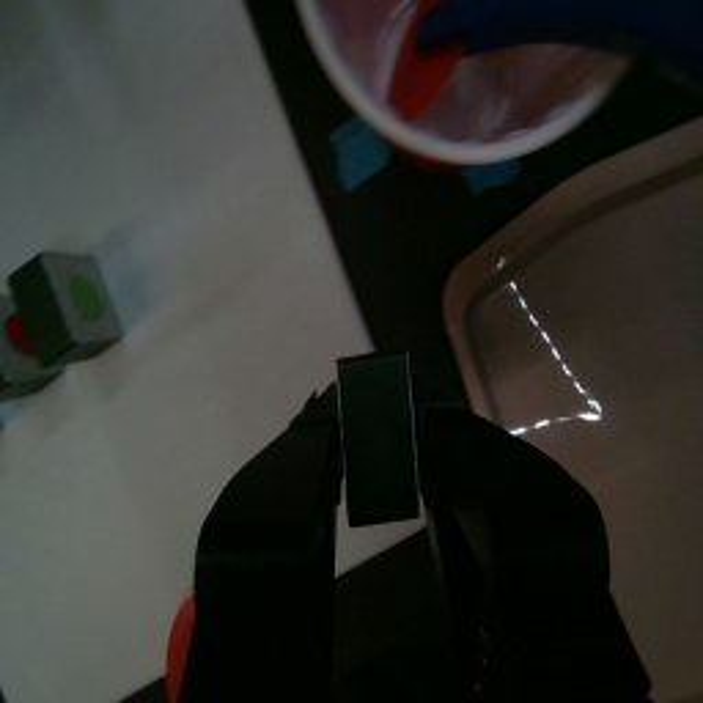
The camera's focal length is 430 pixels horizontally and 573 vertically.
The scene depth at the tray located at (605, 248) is 7.9 inches.
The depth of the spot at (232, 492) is 3.3 inches.
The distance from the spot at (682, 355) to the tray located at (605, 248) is 2.1 inches.
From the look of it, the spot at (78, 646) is 9.7 inches from the camera.
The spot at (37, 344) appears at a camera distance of 7.7 inches.
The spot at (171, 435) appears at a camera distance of 9.1 inches.
